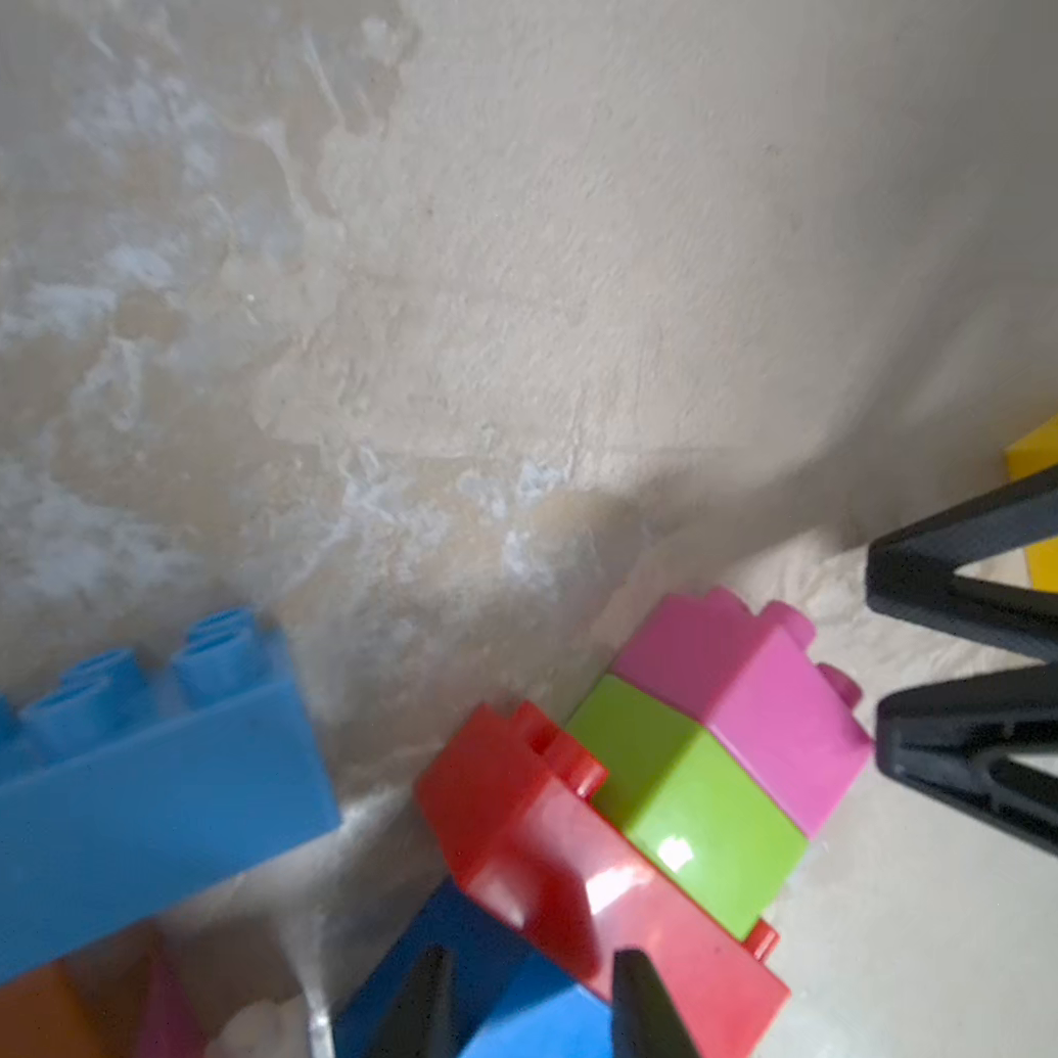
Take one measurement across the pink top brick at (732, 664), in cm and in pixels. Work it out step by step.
Real size ~ 4.2 cm
Endpoints: (660, 603), (859, 771)
Apparent size = sqrt((859 - 660)**2 + (771 - 603)**2) = 260 px
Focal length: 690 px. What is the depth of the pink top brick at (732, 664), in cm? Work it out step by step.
Distance = focal length * real size / apparent size = 690 * 4.2 / 260 = 11.1 cm
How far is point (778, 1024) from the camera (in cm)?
15.0
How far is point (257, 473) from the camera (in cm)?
9.6
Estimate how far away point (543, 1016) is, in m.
0.094
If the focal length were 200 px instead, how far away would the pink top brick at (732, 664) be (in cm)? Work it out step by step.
Distance = focal length * real size / apparent size = 200 * 4.2 / 260 = 3.2 cm
